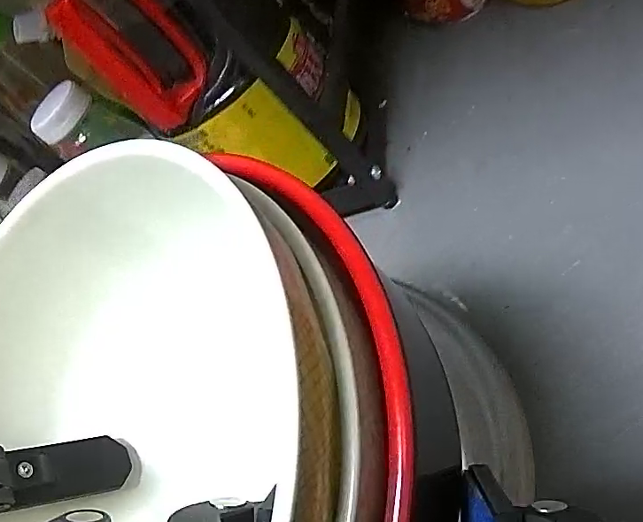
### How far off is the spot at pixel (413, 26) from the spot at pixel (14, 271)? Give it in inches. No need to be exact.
13 in

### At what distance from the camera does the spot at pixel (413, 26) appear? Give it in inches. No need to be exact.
17 in

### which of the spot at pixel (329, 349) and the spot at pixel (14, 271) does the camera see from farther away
The spot at pixel (14, 271)

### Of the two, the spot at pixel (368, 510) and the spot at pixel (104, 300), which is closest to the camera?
The spot at pixel (368, 510)

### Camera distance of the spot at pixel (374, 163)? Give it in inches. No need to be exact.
15 in

